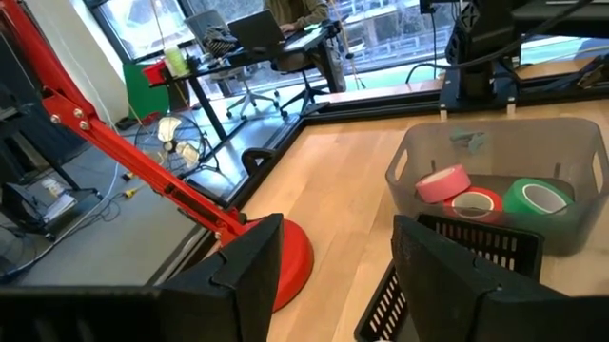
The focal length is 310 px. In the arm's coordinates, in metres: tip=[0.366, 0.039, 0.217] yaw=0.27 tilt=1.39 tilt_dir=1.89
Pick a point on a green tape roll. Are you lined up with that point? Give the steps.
Green tape roll: pixel (531, 198)
Where the gripper would land if lowered straight down: below the image
Offset right in the image ≈ 0.187 m
Offset up in the image ≈ 0.181 m
Image right, in the arm's axes = (cos(yaw), sin(yaw)) = (cos(0.27), sin(0.27)) = (0.964, 0.267)
Image up, in the arm's axes = (-sin(yaw), cos(yaw)) = (-0.267, 0.964)
Move = offset right · image right + offset up · image up = 0.187 · (0.964, 0.267) + 0.181 · (-0.267, 0.964) = (0.132, 0.224) m
Goal = tip + move = (0.366, 0.039) + (0.132, 0.224) = (0.498, 0.263) m
Length of the move = √(0.132² + 0.224²) = 0.260 m
Lined up (within 0.02 m)? 0.260 ≥ 0.02, so no
